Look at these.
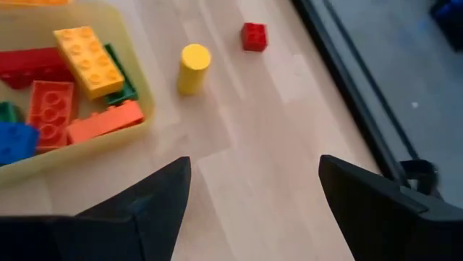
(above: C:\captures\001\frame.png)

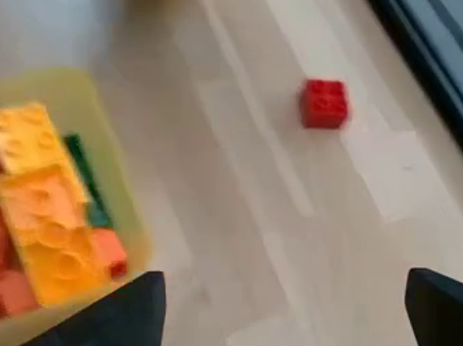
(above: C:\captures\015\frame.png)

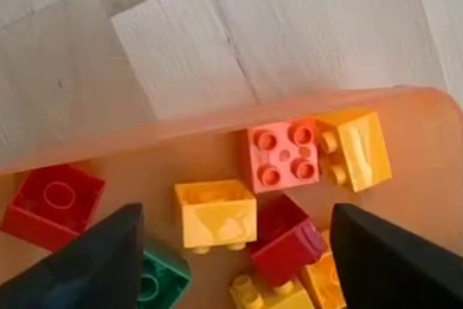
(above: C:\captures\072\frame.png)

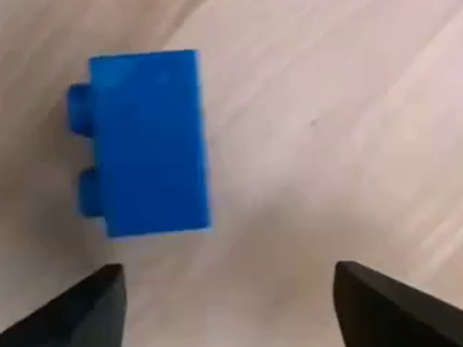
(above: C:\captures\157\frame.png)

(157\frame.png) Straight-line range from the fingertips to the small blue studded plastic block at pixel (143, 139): 4.6 centimeters.
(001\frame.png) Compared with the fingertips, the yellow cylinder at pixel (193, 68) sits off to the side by 4.7 centimeters to the left.
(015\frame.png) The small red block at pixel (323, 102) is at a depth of 32.4 centimeters.
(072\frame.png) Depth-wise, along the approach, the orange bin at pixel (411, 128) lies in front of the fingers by 7.6 centimeters.
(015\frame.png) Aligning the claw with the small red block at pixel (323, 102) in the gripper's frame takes 5.0 centimeters to the right and 2.5 centimeters up.
